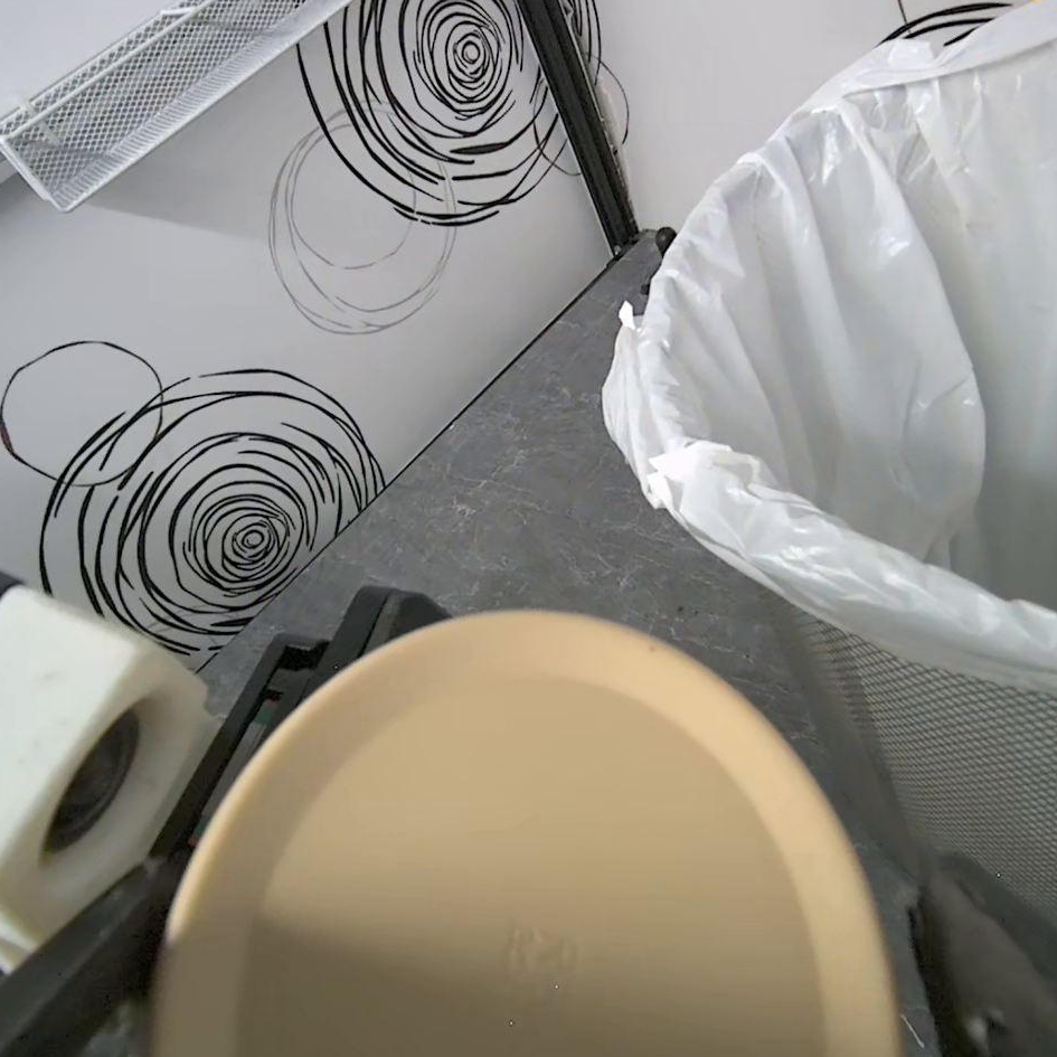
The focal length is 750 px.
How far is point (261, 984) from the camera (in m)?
0.079
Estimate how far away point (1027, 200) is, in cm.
30.6
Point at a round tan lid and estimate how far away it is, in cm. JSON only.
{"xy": [527, 906], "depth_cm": 8.6}
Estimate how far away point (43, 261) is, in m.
0.584
